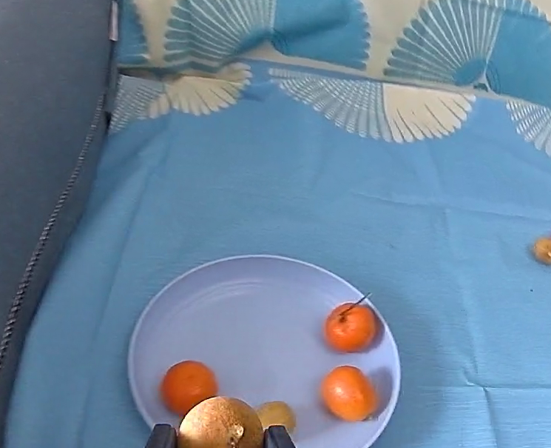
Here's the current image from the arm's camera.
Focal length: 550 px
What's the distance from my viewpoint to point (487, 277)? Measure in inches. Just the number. 19.8
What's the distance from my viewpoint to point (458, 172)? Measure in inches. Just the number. 24.2
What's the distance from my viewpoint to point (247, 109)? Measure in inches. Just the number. 25.8
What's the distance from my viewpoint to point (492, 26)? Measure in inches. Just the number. 26.7
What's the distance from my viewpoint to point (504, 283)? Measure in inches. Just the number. 19.6
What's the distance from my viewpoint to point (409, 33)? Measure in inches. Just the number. 26.9
